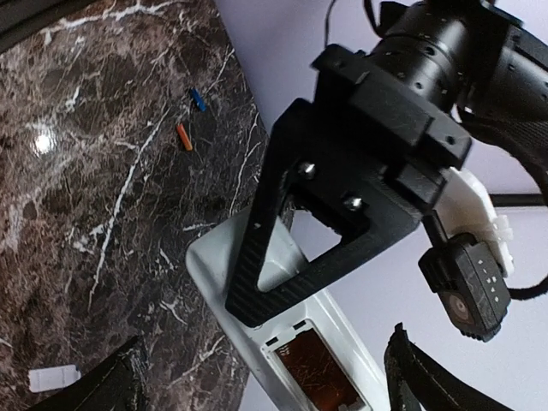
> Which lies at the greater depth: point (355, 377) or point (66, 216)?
point (66, 216)
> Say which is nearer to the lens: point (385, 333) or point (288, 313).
point (288, 313)
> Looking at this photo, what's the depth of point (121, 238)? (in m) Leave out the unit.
0.310
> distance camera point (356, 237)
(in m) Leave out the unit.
0.100
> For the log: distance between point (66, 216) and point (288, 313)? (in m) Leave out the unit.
0.246
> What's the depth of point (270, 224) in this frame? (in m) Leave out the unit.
0.108
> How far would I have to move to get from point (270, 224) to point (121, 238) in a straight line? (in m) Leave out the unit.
0.264
